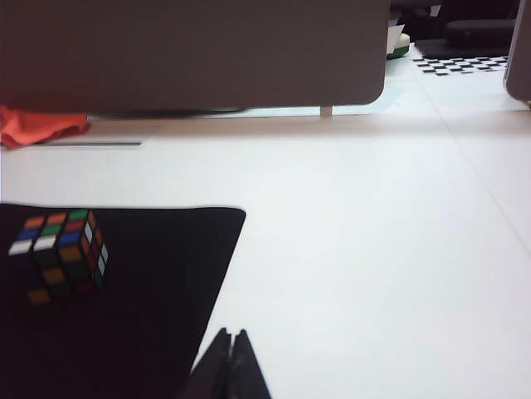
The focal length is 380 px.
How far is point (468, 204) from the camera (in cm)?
42.3
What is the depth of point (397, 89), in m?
0.824
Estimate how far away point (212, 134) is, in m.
0.677
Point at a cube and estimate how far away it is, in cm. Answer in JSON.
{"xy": [58, 253], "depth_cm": 31.1}
